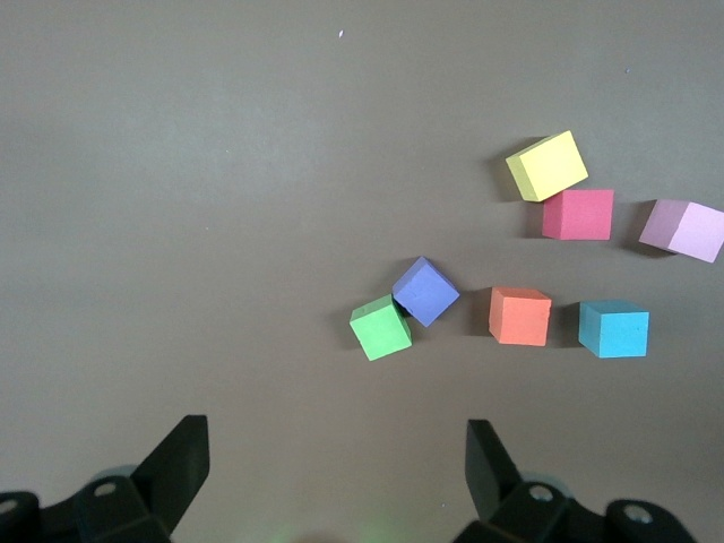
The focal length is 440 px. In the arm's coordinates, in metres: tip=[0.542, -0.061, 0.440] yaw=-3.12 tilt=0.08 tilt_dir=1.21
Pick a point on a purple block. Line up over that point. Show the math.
Purple block: at (427, 290)
Where the gripper would land: (368, 267)
Offset right in the picture ≈ 0.075 m
Offset up in the picture ≈ -0.020 m
Picture right, in the arm's axes = (cos(yaw), sin(yaw)) = (cos(-3.12), sin(-3.12)) = (-1.000, -0.022)
Picture up, in the arm's axes = (-sin(yaw), cos(yaw)) = (0.022, -1.000)
Move = offset right × picture right + offset up × picture up = 0.075 × (-1.000, -0.022) + (-0.020) × (0.022, -1.000) = (-0.075, 0.018) m
Goal = tip + move = (0.542, -0.061) + (-0.075, 0.018) = (0.467, -0.043) m
Distance to move = √((-0.075)² + 0.018²) = 0.077 m
Lined up already (within 0.02 m)? 0.077 ≥ 0.02, so no
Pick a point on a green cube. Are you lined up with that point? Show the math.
Green cube: at (379, 327)
Where the gripper would land: (368, 267)
Offset right in the picture ≈ 0.015 m
Offset up in the picture ≈ -0.068 m
Picture right, in the arm's axes = (cos(yaw), sin(yaw)) = (cos(-3.12), sin(-3.12)) = (-1.000, -0.022)
Picture up, in the arm's axes = (-sin(yaw), cos(yaw)) = (0.022, -1.000)
Move = offset right × picture right + offset up × picture up = 0.015 × (-1.000, -0.022) + (-0.068) × (0.022, -1.000) = (-0.016, 0.068) m
Goal = tip + move = (0.542, -0.061) + (-0.016, 0.068) = (0.526, 0.007) m
Distance to move = √((-0.016)² + 0.068²) = 0.070 m
Lined up (within 0.02 m)? 0.070 ≥ 0.02, so no
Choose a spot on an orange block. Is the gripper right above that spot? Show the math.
Orange block: at (520, 316)
Where the gripper would land: (368, 267)
Offset right in the picture ≈ 0.193 m
Offset up in the picture ≈ -0.055 m
Picture right, in the arm's axes = (cos(yaw), sin(yaw)) = (cos(-3.12), sin(-3.12)) = (-1.000, -0.022)
Picture up, in the arm's axes = (-sin(yaw), cos(yaw)) = (0.022, -1.000)
Move = offset right × picture right + offset up × picture up = 0.193 × (-1.000, -0.022) + (-0.055) × (0.022, -1.000) = (-0.194, 0.051) m
Goal = tip + move = (0.542, -0.061) + (-0.194, 0.051) = (0.348, -0.010) m
Distance to move = √((-0.194)² + 0.051²) = 0.201 m
Lined up (within 0.02 m)? 0.201 ≥ 0.02, so no
